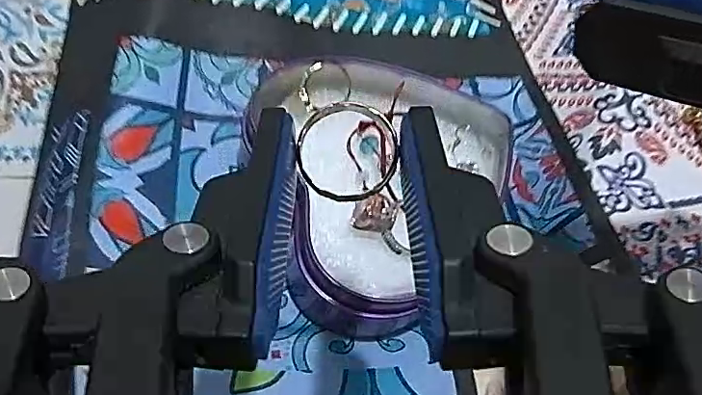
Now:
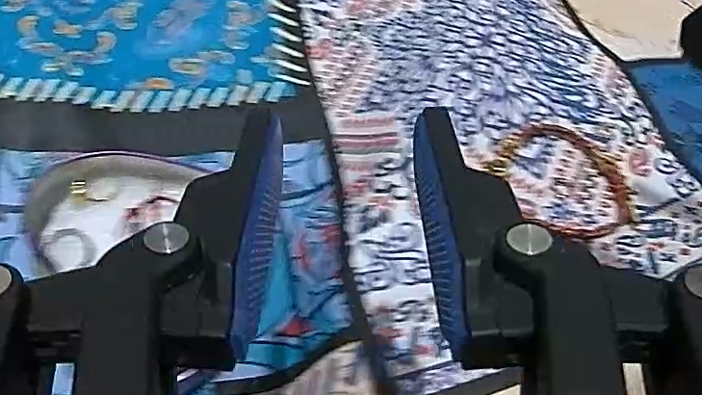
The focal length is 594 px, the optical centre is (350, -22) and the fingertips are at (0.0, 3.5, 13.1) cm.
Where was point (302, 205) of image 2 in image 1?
[515, 137]
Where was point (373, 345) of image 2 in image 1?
[628, 260]
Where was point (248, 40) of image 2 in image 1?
out of view
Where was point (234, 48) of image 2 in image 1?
out of view
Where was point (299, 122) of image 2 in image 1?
[498, 60]
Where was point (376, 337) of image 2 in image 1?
[629, 254]
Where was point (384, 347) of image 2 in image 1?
[637, 263]
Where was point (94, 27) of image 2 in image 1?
out of view
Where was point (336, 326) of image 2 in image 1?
[583, 245]
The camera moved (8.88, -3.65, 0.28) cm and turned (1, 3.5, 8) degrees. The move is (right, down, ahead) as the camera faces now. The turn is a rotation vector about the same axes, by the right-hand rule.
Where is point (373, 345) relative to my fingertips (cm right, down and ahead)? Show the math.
Same point in image 1: (628, 260)
Lens distortion: too large to triangulate
Estimated depth ≈ 17.2 cm
Right of the camera ≈ 0.8 cm
Down from the camera ≈ 12.3 cm
From the fingertips = (right, down, depth) − fingertips = (0.8, 12.3, 17.2) − (0.0, 3.5, 13.1) = (0.8, 8.8, 4.1) cm
Between the fingers? no
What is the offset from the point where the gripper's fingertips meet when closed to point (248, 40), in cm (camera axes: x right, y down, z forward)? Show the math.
Same point in image 1: out of view, so can't triangulate
Estimated depth ≈ 32.8 cm
Right of the camera = (x − centre x) × depth ÷ focal length = (248 − 350) × 32.8 ÷ 594 = -5.6 cm
Down from the camera = (y − centre y) × depth ÷ focal length = (40 − (-22)) × 32.8 ÷ 594 = 3.4 cm
From the fingertips = (right, down, depth) − fingertips = (-5.6, 3.4, 32.8) − (0.0, 3.5, 13.1) = (-5.6, -0.1, 19.7) cm
Between the fingers? no
